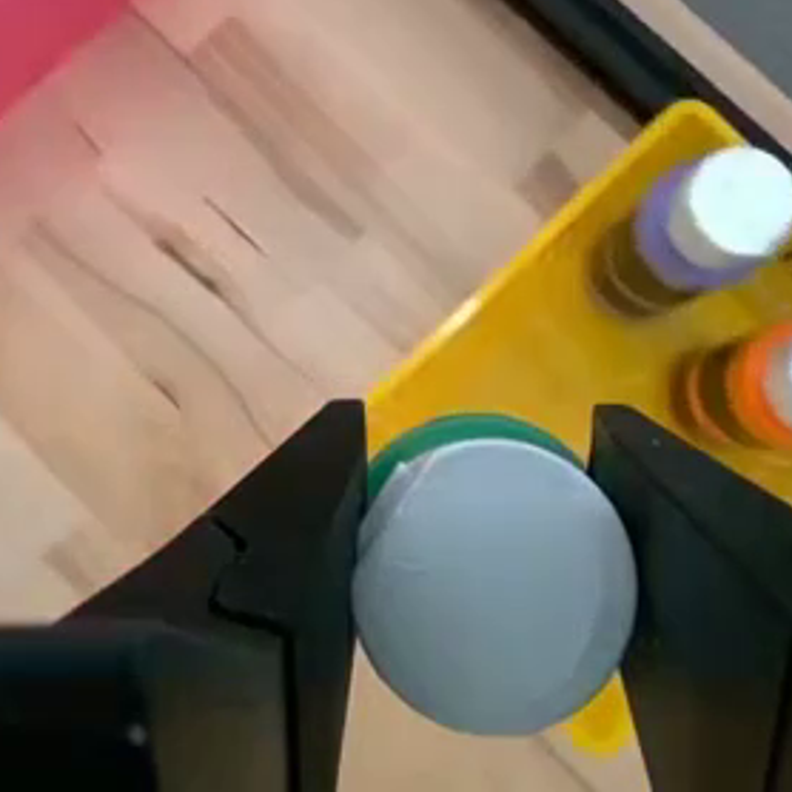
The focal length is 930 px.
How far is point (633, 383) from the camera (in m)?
0.313
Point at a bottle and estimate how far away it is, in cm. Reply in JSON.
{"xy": [710, 226], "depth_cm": 22.3}
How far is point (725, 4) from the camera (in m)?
1.243
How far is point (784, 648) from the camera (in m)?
0.061
